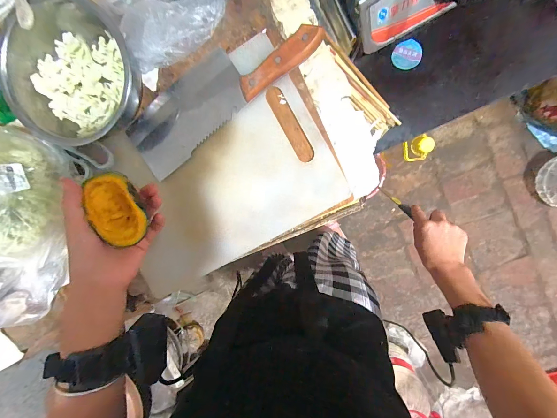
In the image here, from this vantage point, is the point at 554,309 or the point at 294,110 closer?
the point at 294,110

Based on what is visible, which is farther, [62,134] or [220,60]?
[62,134]

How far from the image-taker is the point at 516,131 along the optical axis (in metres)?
1.068

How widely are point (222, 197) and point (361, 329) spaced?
268mm

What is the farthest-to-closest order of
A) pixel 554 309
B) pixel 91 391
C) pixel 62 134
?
pixel 554 309
pixel 62 134
pixel 91 391

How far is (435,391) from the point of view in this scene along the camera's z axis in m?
1.187

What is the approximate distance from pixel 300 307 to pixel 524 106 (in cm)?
128.4

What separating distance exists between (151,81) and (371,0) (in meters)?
0.351

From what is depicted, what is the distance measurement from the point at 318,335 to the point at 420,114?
16.64 inches

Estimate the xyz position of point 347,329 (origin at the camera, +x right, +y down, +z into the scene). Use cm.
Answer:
(9.2, 16.1, 34.8)

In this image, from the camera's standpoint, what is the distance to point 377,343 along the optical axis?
1.129ft

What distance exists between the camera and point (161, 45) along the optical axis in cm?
36.8

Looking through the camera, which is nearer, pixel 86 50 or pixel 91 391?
pixel 91 391

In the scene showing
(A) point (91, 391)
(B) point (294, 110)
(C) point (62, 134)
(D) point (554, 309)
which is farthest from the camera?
(D) point (554, 309)

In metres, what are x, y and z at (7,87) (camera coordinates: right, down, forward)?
(-0.365, -0.163, 0.376)

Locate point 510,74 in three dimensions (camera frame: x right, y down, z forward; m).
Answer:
(0.408, -0.235, 0.454)

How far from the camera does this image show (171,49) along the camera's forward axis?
37.8 cm

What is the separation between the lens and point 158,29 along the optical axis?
0.357 metres

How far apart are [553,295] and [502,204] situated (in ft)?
1.476

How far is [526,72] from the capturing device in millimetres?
447

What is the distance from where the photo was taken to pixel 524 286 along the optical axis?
1081 millimetres

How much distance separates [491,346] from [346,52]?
1.633ft

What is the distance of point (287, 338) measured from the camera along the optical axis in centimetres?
34.0
